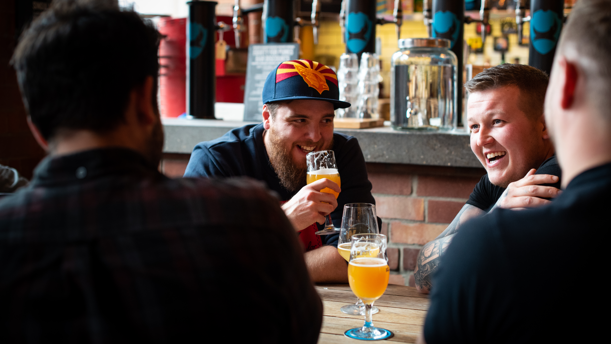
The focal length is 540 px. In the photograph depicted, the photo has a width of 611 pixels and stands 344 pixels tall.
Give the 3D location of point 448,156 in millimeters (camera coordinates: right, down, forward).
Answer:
(562, -62, 2111)

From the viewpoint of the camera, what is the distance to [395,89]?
2258mm

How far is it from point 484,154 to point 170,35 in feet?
6.42

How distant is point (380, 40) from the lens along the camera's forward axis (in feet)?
15.8

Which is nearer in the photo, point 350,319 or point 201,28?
point 350,319

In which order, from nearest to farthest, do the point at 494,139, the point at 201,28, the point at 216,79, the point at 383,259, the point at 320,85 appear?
1. the point at 383,259
2. the point at 494,139
3. the point at 320,85
4. the point at 201,28
5. the point at 216,79

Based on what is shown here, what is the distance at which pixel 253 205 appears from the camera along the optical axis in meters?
0.72

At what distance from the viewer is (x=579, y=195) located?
2.04ft

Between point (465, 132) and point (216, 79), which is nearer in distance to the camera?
point (465, 132)

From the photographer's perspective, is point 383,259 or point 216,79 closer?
point 383,259

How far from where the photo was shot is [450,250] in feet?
2.28

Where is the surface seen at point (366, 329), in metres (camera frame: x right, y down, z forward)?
(0.12, 0.31, 1.07)

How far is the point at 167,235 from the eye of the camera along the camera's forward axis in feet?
2.17

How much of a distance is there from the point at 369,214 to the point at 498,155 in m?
0.50

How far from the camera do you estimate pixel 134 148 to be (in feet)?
2.46

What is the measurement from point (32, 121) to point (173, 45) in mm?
2252

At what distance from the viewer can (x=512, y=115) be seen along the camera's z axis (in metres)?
1.45

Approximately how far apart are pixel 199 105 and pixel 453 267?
215 centimetres

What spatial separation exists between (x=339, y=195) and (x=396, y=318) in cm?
71

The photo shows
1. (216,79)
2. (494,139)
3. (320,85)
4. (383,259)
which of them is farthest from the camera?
(216,79)

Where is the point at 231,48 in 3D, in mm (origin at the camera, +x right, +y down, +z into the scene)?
(-447, -744, 3254)

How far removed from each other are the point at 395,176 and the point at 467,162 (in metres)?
0.31

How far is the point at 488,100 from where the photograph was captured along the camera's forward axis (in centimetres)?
148
